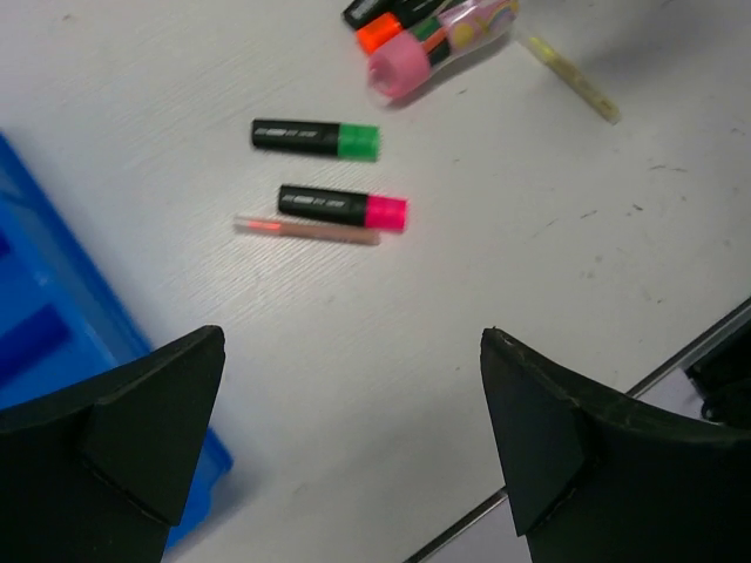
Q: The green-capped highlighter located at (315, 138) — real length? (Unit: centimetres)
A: 10.5 cm
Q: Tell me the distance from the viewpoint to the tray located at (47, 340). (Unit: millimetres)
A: 349 mm
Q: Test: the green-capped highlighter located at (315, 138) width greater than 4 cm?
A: no
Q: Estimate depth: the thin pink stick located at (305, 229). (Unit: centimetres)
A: 37.5 cm
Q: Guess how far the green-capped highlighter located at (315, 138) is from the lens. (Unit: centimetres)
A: 37.4 cm
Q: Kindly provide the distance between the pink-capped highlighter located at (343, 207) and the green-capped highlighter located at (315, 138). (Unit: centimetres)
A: 6.1 cm
